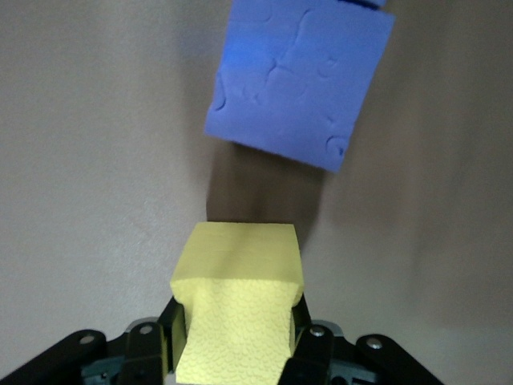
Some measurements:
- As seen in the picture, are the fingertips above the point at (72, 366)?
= Yes
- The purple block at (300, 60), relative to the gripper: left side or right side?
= right
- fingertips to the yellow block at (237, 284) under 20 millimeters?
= No
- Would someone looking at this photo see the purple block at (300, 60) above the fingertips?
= Yes
